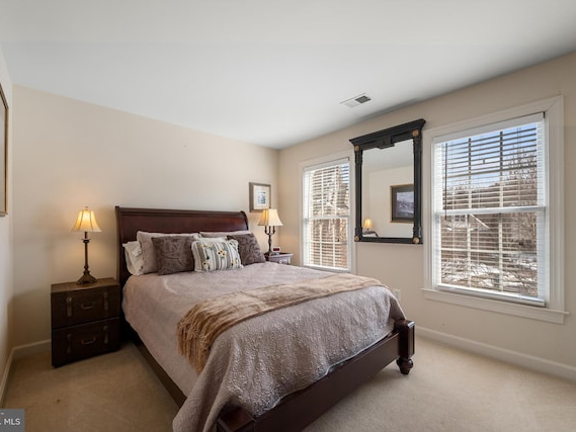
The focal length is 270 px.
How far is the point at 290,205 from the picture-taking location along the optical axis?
4.62 metres

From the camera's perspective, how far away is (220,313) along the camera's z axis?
147cm

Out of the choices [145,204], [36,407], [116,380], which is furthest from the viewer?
[145,204]

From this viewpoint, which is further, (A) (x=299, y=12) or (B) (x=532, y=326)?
(B) (x=532, y=326)

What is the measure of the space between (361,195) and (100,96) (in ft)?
10.6

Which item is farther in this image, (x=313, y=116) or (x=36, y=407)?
(x=313, y=116)

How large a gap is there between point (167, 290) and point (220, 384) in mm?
1026

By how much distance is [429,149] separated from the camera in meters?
2.99

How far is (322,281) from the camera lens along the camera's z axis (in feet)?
7.25

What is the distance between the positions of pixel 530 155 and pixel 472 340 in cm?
179

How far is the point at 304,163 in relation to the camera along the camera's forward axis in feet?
14.3

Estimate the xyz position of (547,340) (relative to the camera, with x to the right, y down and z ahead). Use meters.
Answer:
(2.15, 1.04, 2.31)

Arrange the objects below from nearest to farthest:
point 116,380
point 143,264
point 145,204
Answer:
point 116,380
point 143,264
point 145,204

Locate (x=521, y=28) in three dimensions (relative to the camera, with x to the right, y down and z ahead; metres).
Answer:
(1.64, -1.32, 1.95)

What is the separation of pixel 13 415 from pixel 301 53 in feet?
9.57

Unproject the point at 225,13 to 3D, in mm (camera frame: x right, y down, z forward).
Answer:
(-412, -1317, 1729)

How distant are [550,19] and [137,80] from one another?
3.23 meters

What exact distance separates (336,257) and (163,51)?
3.18 m

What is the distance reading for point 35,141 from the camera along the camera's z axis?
2544 millimetres

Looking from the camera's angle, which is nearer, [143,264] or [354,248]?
[143,264]

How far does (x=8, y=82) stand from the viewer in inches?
88.9

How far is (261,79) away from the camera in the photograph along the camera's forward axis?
8.26 ft

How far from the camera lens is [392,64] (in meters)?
2.33
